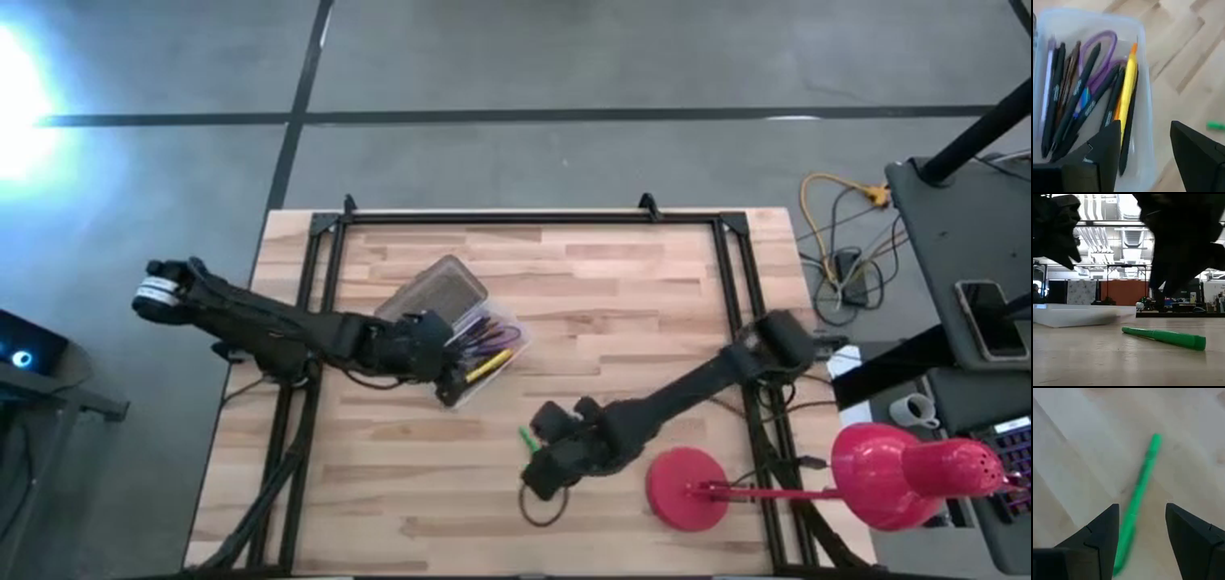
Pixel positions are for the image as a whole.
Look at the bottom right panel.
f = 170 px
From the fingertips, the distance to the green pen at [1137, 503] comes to 1.9 in.
